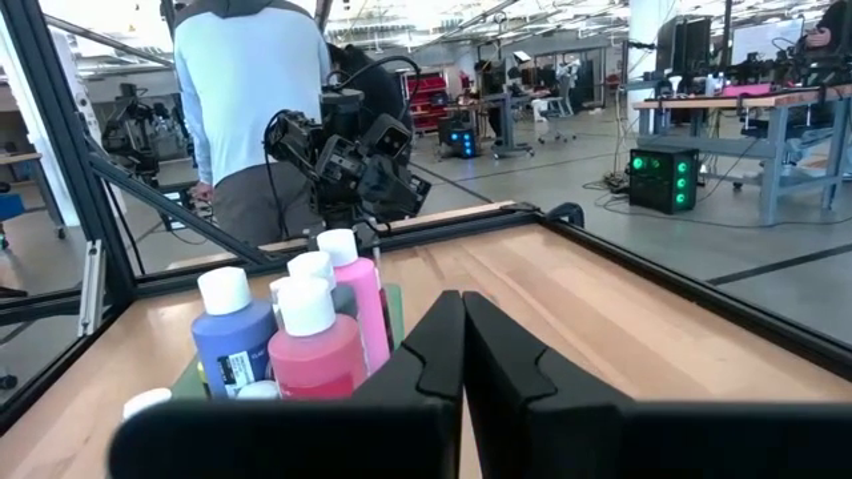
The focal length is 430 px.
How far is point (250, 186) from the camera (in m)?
1.348
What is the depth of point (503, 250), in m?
0.707
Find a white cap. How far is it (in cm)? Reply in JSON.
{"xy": [222, 284], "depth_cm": 26.3}
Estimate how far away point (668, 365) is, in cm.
38.4
